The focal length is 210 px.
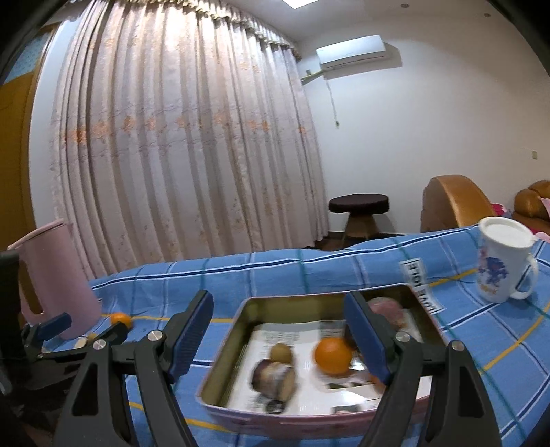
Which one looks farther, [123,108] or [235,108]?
[235,108]

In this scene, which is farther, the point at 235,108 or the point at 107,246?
the point at 235,108

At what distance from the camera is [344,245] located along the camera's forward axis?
2.019 metres

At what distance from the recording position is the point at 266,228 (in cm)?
165.0

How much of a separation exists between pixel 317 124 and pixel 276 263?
2421mm

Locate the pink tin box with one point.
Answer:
(309, 413)

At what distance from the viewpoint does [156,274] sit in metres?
0.332

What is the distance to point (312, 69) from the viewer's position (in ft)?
6.386

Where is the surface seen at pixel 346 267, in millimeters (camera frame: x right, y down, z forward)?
(93, 41, 272)

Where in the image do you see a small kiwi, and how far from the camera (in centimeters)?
(281, 352), 18.1 centimeters

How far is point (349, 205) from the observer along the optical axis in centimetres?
179.1

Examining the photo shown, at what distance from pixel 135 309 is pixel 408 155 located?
97.64 inches

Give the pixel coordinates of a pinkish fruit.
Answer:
(385, 309)

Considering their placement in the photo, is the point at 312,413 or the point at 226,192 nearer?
the point at 312,413

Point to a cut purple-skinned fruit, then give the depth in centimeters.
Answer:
[273, 380], 14.2 centimeters

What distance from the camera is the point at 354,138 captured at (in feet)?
6.857

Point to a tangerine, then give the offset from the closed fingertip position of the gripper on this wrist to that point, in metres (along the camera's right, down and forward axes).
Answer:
(332, 355), offset (0.048, 0.068, 0.032)

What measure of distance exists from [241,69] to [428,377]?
1.989m

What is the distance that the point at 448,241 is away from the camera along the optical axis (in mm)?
258

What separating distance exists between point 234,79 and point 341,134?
1380mm

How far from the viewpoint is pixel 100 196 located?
2.327ft

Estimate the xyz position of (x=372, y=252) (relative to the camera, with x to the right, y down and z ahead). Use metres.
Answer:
(0.136, 0.022, 0.282)

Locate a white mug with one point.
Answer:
(504, 261)
